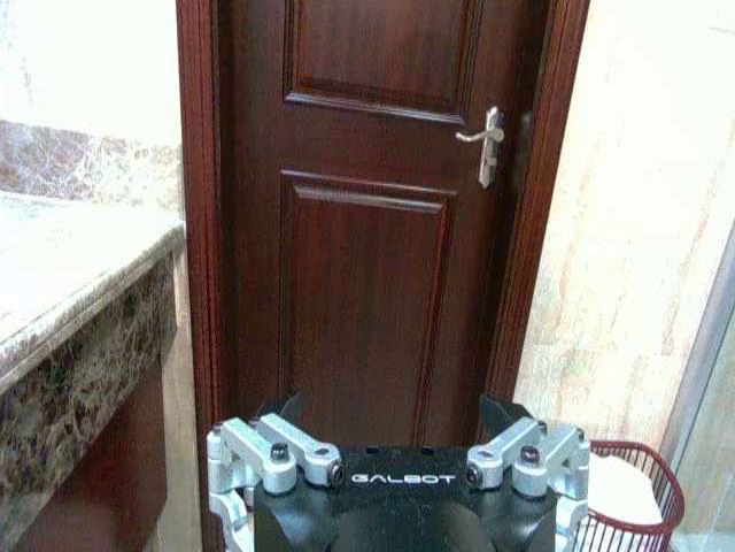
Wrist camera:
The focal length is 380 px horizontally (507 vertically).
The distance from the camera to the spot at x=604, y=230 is 86.9cm.
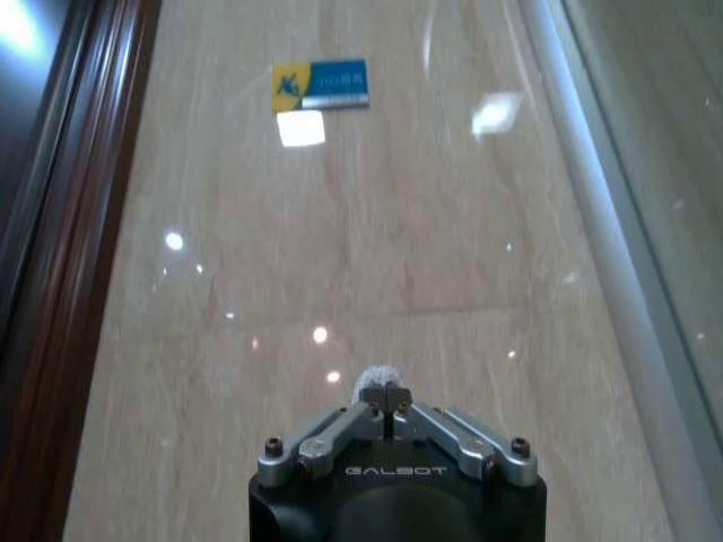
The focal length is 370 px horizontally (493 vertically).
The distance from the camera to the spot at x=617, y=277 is 34.5cm.
